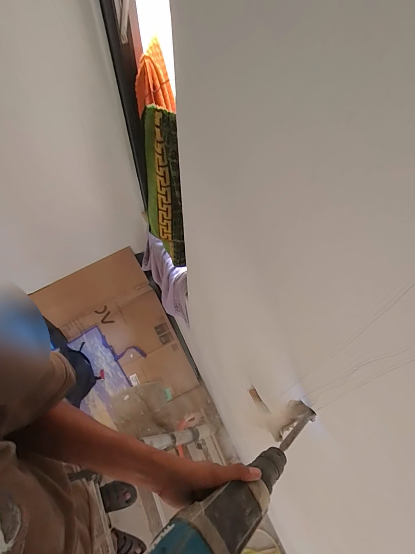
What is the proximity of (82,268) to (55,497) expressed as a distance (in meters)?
1.876

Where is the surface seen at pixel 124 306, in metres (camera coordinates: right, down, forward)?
(-0.654, 0.243, 2.219)

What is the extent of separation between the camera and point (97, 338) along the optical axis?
2128 millimetres

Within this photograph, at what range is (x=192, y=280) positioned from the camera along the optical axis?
1368 millimetres

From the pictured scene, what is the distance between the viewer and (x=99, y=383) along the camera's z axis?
6.419ft

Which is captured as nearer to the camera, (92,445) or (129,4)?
(92,445)

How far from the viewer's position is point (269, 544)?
4.965 ft

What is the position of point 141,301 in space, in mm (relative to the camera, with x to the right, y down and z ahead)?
(-509, 204, 2192)

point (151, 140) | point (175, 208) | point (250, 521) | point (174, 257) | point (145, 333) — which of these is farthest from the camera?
point (145, 333)

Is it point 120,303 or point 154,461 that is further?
point 120,303

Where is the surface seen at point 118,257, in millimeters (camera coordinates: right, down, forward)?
(-635, -121, 2066)

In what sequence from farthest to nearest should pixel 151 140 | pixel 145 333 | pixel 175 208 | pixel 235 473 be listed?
1. pixel 145 333
2. pixel 175 208
3. pixel 151 140
4. pixel 235 473

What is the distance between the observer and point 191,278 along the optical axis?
4.483ft

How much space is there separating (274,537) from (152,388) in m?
1.190

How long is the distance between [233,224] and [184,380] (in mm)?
1341

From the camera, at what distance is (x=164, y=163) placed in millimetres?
961

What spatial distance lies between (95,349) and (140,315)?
0.425 metres

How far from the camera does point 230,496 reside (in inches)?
13.21

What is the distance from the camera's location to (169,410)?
1.950m

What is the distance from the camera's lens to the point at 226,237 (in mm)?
1126

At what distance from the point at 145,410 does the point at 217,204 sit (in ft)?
5.176

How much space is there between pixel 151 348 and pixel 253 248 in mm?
1365

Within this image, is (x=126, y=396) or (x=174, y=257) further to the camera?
(x=126, y=396)
